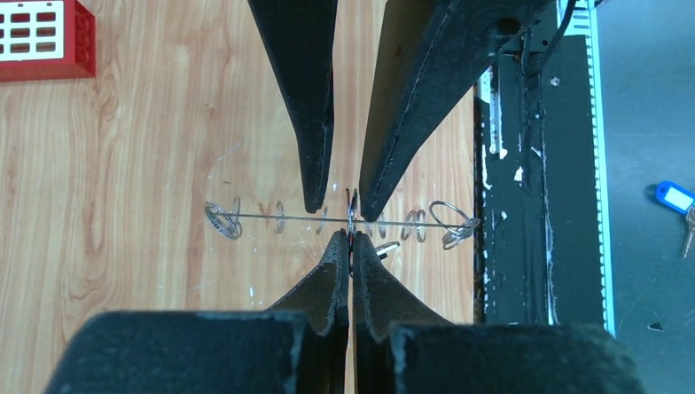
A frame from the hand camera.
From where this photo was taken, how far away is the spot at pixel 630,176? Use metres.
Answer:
0.38 metres
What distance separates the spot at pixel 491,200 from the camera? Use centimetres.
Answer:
38 centimetres
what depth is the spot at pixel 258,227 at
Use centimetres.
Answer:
37 centimetres
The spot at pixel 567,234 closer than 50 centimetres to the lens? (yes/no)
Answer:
Yes
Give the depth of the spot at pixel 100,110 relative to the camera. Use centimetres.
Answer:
37 centimetres
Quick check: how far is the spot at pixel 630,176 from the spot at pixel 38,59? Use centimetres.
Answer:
58 centimetres
